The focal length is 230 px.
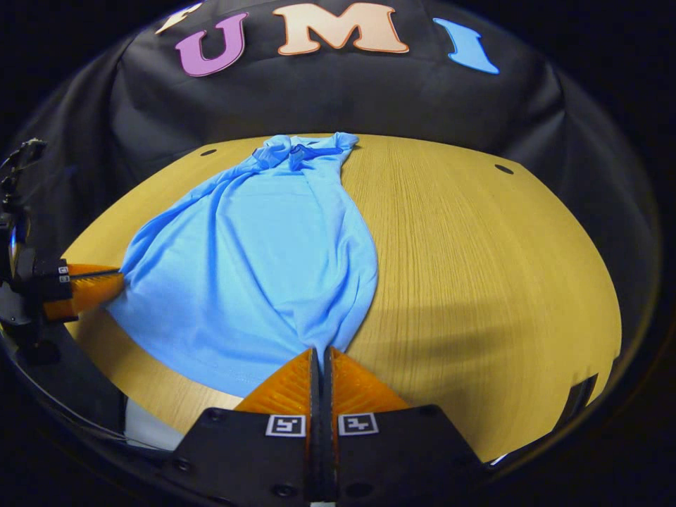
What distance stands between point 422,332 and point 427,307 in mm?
25

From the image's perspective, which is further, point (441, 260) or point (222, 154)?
point (222, 154)

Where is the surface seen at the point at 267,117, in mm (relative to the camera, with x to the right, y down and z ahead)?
(-215, -498, 573)

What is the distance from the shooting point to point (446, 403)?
0.109 meters

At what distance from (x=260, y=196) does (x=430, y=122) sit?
54.3 cm

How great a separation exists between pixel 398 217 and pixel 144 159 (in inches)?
37.59

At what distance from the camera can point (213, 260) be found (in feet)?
0.684

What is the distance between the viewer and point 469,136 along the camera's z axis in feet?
1.635

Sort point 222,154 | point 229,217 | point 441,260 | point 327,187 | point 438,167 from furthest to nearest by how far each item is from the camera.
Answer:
point 222,154, point 438,167, point 327,187, point 229,217, point 441,260

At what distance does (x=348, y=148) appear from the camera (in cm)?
44.0

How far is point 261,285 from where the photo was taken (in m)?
0.189

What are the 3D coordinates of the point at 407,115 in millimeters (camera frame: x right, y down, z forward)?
(205, -442, 500)

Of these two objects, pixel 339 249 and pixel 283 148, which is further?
pixel 283 148

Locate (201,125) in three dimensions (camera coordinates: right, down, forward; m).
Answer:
(-0.466, -0.519, 0.556)

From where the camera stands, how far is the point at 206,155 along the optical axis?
1.781ft

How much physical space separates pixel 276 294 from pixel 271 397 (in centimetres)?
11.0

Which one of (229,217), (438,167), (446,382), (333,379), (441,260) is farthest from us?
(438,167)

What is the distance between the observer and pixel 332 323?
0.518 feet

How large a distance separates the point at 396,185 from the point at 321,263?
0.200 meters

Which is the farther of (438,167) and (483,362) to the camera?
(438,167)

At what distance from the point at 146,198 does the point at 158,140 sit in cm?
42.1

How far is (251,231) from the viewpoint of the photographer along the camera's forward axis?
0.244m

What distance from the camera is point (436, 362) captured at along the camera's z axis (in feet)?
0.441
